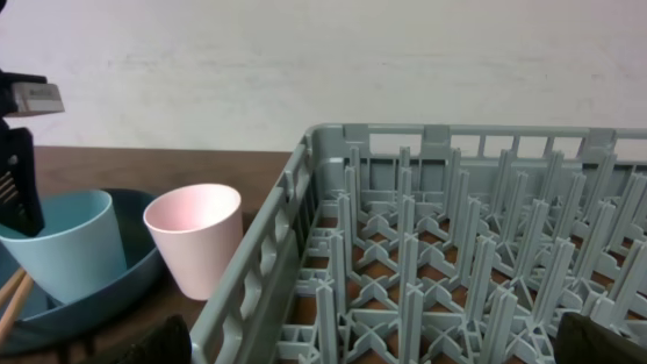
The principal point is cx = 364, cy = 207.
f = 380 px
Prompt: Compute the offset of the small light-blue cup from the fingertips (where they meet when closed) in the camera frame, x right, y up, z backward, in mm.
Response: [-221, -3, -187]

